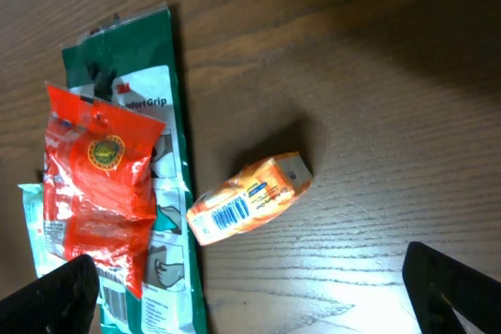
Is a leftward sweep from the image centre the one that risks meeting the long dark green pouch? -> Yes
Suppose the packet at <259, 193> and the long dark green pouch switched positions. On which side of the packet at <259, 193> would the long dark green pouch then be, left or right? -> Right
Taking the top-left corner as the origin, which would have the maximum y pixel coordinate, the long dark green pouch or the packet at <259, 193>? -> The packet
